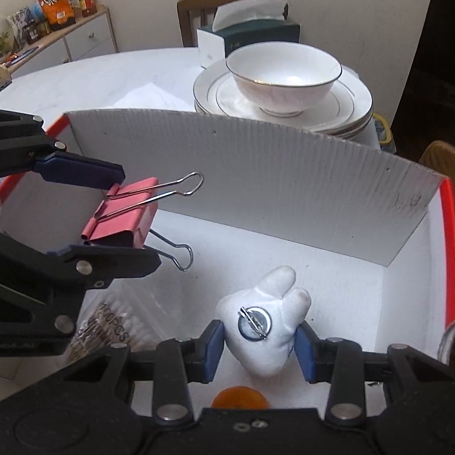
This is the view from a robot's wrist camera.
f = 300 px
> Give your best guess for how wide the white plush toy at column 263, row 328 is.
Around 4.6 cm across.
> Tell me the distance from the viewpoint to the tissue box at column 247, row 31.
Approximately 33.5 cm.
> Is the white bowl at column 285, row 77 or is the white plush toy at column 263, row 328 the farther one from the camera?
Farther: the white bowl
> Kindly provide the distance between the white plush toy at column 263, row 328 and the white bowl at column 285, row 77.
27.3 cm or so.
